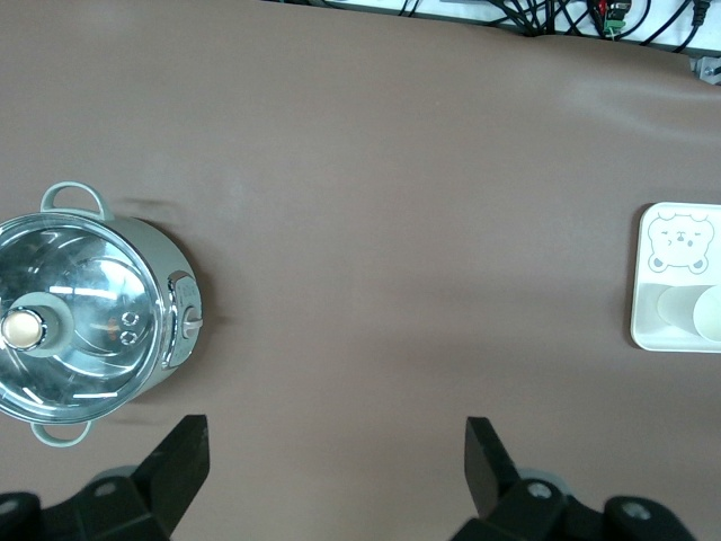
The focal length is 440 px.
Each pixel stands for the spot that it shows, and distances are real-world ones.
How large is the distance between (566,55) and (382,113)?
27.9 centimetres

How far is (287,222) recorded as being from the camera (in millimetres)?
623

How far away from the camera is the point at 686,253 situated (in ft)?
2.129

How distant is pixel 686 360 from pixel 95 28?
0.984m

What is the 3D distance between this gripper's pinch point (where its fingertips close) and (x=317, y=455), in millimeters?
530

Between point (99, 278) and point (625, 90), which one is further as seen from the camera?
point (625, 90)

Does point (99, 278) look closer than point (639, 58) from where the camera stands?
Yes

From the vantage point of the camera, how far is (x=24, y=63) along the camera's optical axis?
0.592 meters

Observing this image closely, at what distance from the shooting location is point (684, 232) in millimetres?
646

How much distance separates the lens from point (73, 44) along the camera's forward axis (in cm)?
59.3

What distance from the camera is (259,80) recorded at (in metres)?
0.608

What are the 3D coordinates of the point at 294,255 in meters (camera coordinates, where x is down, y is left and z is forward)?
(-0.029, 0.100, 0.627)

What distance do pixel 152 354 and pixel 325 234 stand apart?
27.1cm

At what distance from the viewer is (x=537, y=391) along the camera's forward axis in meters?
0.656

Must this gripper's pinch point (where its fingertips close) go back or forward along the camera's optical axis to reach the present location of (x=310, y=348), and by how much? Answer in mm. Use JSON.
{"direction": "forward", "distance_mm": 473}

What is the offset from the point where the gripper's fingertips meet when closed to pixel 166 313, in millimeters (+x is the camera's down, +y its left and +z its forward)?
(-18, 218, 337)

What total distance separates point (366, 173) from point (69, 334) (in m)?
0.414

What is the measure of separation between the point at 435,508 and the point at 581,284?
40.5 cm

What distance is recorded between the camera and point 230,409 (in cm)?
63.8

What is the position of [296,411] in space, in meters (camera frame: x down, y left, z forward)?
(0.201, 0.099, 0.643)

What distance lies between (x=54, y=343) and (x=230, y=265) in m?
0.232

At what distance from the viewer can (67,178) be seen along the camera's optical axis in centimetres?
60.6

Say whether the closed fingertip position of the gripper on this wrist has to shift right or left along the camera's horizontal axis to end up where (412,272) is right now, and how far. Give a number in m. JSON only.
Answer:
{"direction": "right", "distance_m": 0.081}

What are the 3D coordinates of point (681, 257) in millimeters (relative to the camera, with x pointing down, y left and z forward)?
(-27, -475, 649)
